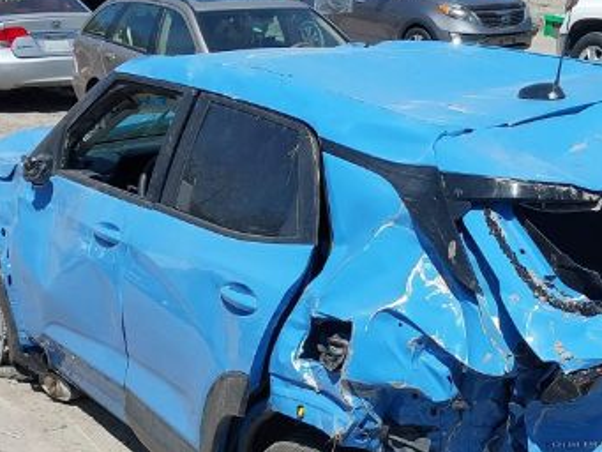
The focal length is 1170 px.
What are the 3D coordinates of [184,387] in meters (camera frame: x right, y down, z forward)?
(-0.41, 0.57, 4.07)

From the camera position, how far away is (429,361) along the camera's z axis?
10.5 ft

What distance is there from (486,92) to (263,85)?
762 mm

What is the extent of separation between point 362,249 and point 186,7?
7902 millimetres

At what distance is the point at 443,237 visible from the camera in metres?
3.30

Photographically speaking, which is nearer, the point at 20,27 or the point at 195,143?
the point at 195,143

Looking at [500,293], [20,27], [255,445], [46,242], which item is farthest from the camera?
[20,27]

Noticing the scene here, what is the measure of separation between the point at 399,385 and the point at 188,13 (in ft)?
26.8

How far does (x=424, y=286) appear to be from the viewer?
327 cm

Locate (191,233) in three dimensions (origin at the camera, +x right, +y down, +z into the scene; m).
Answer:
(-0.38, 0.03, 4.08)

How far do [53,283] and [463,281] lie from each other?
7.58ft

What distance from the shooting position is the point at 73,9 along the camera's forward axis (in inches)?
566

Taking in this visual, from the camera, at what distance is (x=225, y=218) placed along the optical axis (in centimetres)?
401

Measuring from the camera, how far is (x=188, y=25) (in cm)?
1085

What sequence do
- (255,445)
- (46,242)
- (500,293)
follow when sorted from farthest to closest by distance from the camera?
(46,242), (255,445), (500,293)

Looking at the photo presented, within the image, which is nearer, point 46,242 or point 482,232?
point 482,232

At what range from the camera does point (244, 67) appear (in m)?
4.35

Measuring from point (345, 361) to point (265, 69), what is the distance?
133 centimetres

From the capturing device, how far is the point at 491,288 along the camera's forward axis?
10.6 feet

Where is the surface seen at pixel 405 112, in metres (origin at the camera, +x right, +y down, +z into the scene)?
(0.32, -0.35, 3.70)

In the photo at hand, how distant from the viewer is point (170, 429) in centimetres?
416

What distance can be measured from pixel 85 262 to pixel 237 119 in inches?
39.2

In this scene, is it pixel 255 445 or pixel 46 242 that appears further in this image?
pixel 46 242
